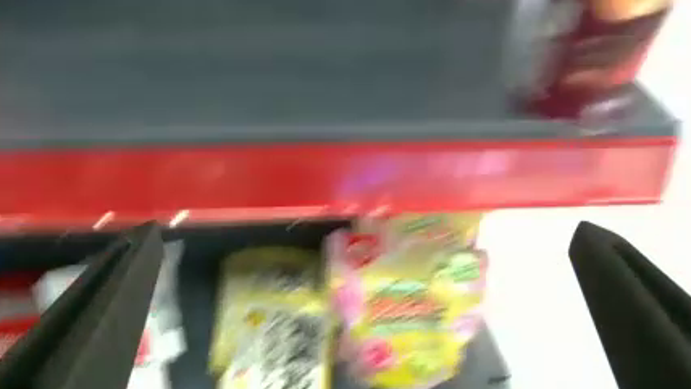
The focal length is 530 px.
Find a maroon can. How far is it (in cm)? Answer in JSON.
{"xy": [609, 5], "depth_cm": 24.6}
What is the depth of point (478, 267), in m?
0.560
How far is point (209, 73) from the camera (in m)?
0.332
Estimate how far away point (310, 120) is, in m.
0.293
